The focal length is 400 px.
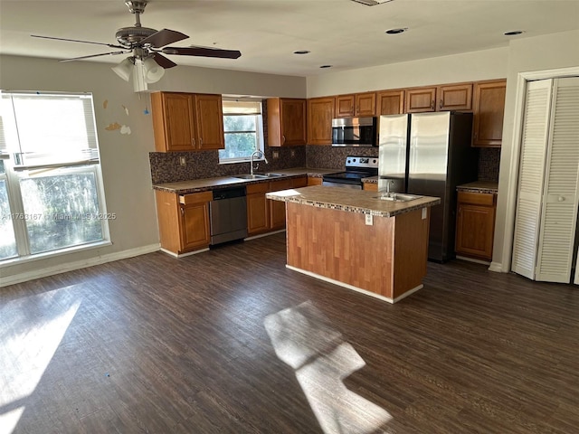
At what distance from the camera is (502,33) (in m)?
3.76

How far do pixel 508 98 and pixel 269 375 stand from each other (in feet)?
12.0

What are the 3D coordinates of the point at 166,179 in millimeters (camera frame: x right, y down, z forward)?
(-1704, -522, 5531)

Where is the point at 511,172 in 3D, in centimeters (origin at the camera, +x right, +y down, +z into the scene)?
(234, -47, 420)

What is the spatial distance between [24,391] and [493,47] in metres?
5.35

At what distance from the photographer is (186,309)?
365 cm

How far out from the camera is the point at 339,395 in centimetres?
244

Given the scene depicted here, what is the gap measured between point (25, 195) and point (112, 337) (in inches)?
93.5

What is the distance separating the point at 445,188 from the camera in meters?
4.56

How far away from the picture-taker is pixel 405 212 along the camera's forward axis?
350 cm

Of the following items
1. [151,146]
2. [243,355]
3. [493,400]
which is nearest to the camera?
[493,400]

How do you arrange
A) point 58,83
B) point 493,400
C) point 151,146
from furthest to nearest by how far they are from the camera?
point 151,146 → point 58,83 → point 493,400

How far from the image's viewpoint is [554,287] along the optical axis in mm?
3969

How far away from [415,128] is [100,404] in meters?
4.08

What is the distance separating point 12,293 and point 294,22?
3896 mm

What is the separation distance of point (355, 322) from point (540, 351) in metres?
1.34

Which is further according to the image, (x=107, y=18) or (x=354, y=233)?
(x=354, y=233)

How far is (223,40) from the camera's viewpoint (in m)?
3.74

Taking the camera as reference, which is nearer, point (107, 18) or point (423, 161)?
point (107, 18)

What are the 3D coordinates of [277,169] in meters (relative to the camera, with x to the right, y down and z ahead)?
(-0.21, -0.82, 6.91)

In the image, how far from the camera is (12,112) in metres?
4.29

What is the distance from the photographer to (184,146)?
532 centimetres

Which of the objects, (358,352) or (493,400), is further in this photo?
(358,352)
